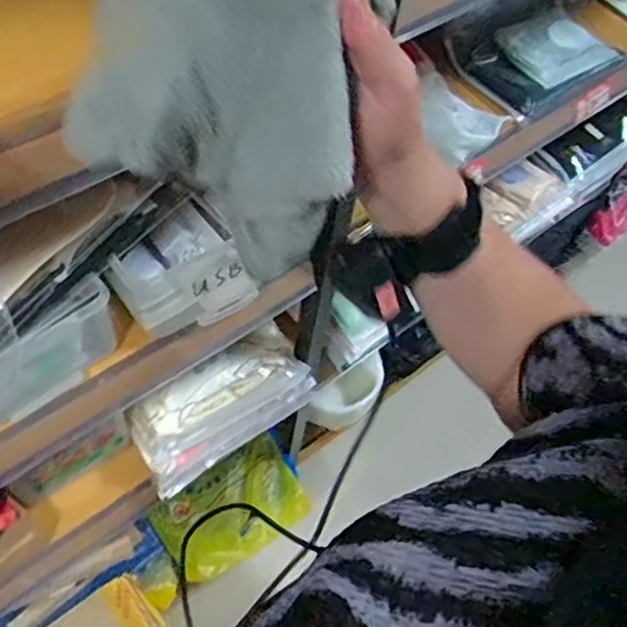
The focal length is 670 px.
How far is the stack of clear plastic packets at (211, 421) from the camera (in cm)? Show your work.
Endpoints: (142, 458), (293, 353)
Real size ≈ 26.8 cm
Size in the image = √((293 - 142)² + (458 - 353)²) = 184 px
Depth = focal length · real size / size in the image = 670 · 26.8 / 184 = 97.6 cm
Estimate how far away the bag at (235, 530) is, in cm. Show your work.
Endpoints: (169, 553), (294, 470)
Real size ≈ 29.1 cm
Size in the image = √((294 - 169)² + (553 - 470)²) = 150 px
Depth = focal length · real size / size in the image = 670 · 29.1 / 150 = 130.0 cm
